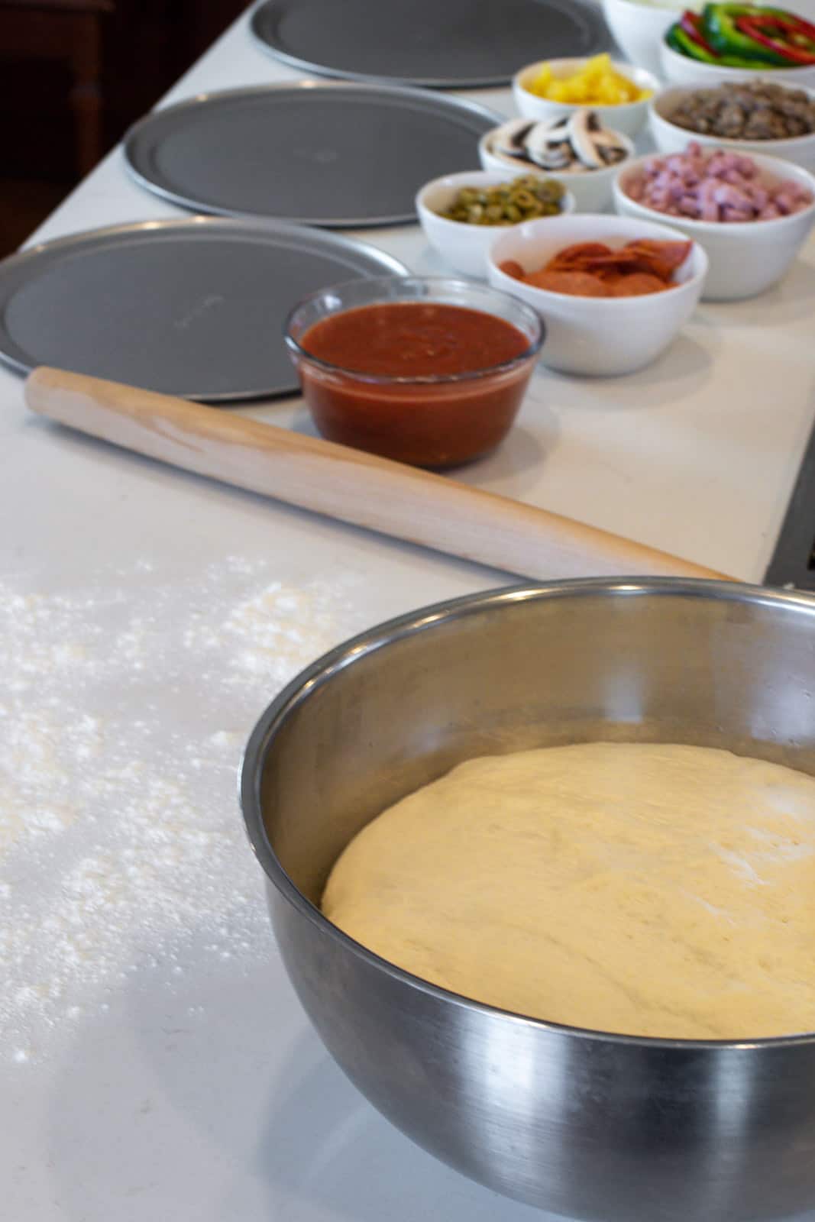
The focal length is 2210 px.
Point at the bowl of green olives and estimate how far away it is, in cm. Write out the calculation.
Location: (483, 211)
Edge pixels: (424, 230), (564, 187)
Span in the image = √((564 - 424)² + (230 - 187)²) = 146 px
Actual span ≈ 10.7 cm
Distance = focal length · actual span / span in the image = 2210 · 10.7 / 146 = 162.0 cm
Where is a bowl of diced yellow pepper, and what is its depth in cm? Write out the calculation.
Location: (586, 91)
Edge pixels: (512, 85), (656, 92)
Span in the image = √((656 - 512)² + (92 - 85)²) = 144 px
Actual span ≈ 11.7 cm
Distance = focal length · actual span / span in the image = 2210 · 11.7 / 144 = 179.6 cm
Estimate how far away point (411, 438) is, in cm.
139.5
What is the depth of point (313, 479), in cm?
135.7
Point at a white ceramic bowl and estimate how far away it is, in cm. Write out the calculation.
Location: (599, 315)
Edge pixels: (491, 250), (677, 330)
Span in the image = √((677 - 491)² + (330 - 250)²) = 202 px
Actual span ≈ 13.8 cm
Distance = focal length · actual span / span in the image = 2210 · 13.8 / 202 = 151.0 cm
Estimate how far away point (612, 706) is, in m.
1.16
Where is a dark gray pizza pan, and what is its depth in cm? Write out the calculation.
Location: (308, 150)
Edge pixels: (128, 158), (499, 121)
Span in the image = √((499 - 128)² + (158 - 121)²) = 373 px
Actual span ≈ 31.3 cm
Distance = focal length · actual span / span in the image = 2210 · 31.3 / 373 = 185.5 cm
